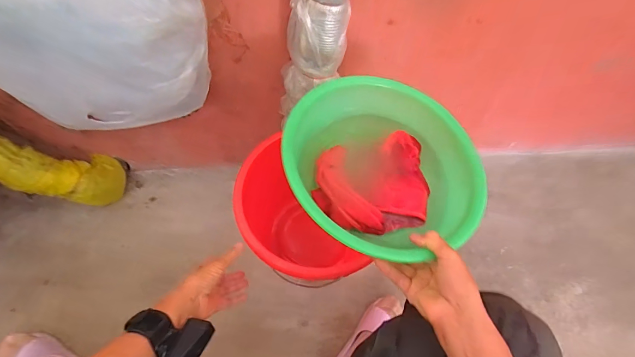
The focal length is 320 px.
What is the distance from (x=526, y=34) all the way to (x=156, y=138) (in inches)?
37.33

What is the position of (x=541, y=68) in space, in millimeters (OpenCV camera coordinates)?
(593, -291, 844)

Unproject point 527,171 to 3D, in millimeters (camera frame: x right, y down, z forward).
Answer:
(652, -23, 990)

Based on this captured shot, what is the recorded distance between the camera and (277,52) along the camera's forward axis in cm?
67.1

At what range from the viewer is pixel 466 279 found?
0.335 metres

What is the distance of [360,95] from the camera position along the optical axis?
19.71 inches

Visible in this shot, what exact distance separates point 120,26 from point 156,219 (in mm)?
520

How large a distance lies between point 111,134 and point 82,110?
0.270 metres

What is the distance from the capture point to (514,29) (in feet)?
2.354

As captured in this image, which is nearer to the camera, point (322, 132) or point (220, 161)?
point (322, 132)

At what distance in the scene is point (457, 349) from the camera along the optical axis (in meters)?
0.319

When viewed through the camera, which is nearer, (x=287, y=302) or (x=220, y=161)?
(x=287, y=302)

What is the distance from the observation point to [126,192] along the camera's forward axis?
866mm

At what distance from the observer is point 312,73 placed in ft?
1.936

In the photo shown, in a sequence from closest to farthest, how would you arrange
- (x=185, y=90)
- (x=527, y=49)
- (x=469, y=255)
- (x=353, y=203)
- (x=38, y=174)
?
(x=353, y=203)
(x=185, y=90)
(x=38, y=174)
(x=527, y=49)
(x=469, y=255)

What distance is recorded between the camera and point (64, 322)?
0.690 m

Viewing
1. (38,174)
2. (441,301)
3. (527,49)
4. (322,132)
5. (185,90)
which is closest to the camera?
(441,301)

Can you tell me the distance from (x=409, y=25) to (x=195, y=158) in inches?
25.13

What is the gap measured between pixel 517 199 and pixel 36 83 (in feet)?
3.868

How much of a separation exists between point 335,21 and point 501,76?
52.4 cm

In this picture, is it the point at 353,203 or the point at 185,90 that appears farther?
the point at 185,90

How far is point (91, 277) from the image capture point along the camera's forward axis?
72.8 centimetres

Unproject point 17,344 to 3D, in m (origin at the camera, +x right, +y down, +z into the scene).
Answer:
(-0.610, 0.338, 0.649)
